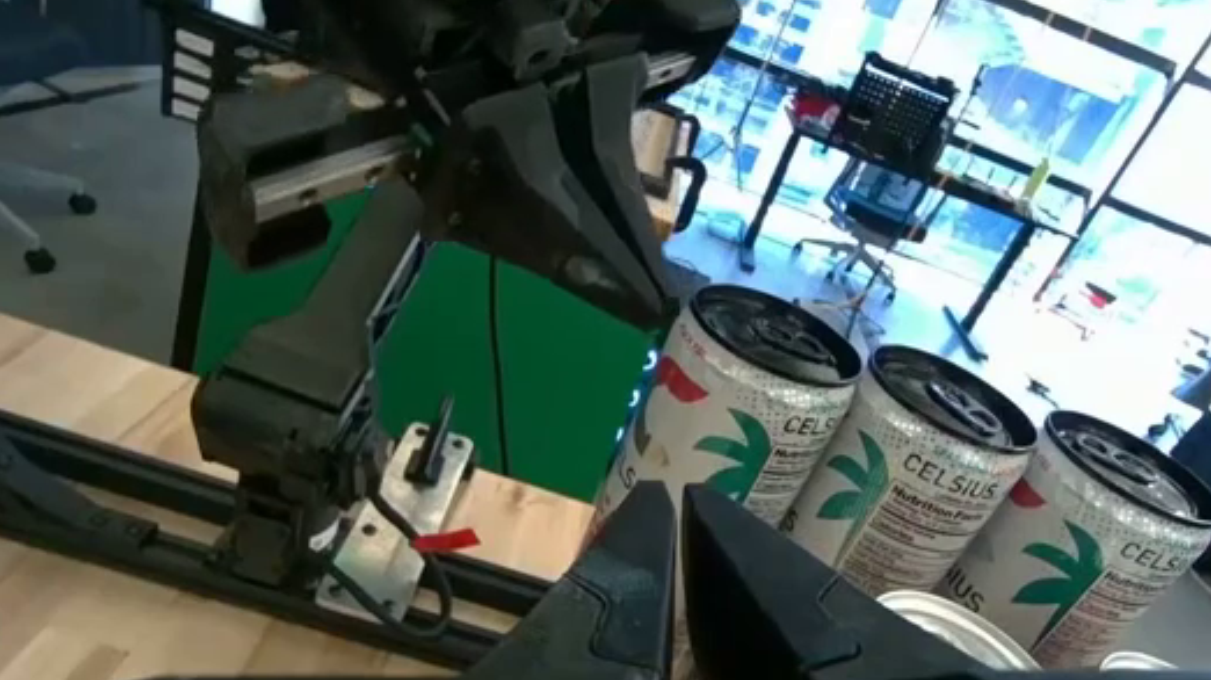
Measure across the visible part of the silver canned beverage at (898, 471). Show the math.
True span ~ 5.0 cm
Edge pixels: (836, 438), (987, 519)
Span in the image = sqrt((987 - 836)**2 + (519 - 438)**2) = 171 px
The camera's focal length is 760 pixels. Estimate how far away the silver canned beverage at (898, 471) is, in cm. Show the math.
Distance = focal length * true span / span in the image = 760 * 5.0 / 171 = 22.2 cm
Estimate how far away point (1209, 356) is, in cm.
366.0
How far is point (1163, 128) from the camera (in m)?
3.615
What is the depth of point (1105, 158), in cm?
371.0
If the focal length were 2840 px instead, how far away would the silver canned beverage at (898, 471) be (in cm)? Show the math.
Distance = focal length * true span / span in the image = 2840 * 5.0 / 171 = 83.0 cm
